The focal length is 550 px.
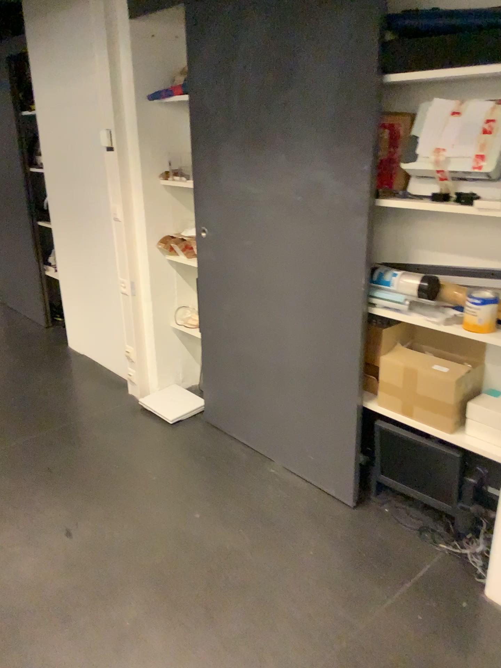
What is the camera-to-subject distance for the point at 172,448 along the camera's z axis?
2.79 metres

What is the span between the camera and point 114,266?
10.9ft

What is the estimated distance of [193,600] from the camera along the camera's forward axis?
1.88 m

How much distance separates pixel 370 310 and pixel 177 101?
1531 mm

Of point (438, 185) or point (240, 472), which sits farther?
point (240, 472)

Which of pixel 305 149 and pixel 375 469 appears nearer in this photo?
pixel 305 149

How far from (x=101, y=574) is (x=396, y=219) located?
173cm

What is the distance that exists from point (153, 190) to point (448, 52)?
172 centimetres

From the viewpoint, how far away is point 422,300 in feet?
6.55

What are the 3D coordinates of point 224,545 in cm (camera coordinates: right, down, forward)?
(-10, 84, 213)

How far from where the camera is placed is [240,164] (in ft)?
7.71

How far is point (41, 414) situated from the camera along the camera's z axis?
10.3 feet

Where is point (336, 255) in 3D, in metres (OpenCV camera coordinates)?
(0.33, -0.27, 2.07)

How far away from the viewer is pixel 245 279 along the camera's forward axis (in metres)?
2.50

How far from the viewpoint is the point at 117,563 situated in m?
2.04

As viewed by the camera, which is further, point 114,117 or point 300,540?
point 114,117

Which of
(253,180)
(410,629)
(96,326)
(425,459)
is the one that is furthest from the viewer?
(96,326)

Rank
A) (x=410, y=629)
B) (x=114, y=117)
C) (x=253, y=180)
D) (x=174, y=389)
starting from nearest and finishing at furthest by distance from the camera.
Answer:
(x=410, y=629)
(x=253, y=180)
(x=114, y=117)
(x=174, y=389)

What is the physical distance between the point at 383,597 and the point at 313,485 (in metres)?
0.64

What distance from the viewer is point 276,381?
2496mm

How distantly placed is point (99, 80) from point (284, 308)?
5.51ft

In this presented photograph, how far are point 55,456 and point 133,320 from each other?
87 cm

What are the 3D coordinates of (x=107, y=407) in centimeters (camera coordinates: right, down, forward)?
(-83, 47, 322)
